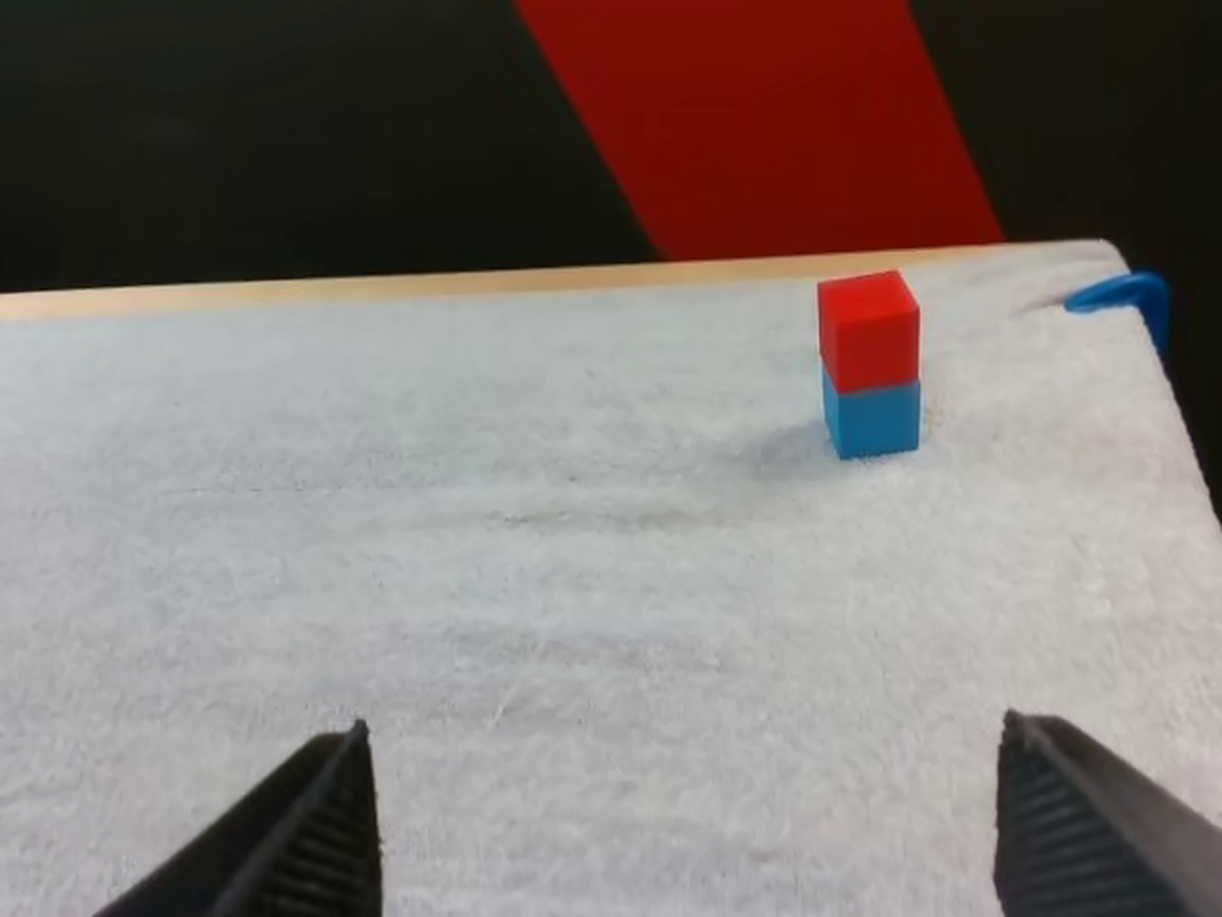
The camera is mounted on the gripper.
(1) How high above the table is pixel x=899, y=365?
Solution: Its height is 2.0 inches.
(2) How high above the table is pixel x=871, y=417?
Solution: It's 0.9 inches up.
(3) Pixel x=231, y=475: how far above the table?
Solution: It's 0.0 inches up.
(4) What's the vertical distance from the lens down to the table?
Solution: The camera is at 13.9 inches.
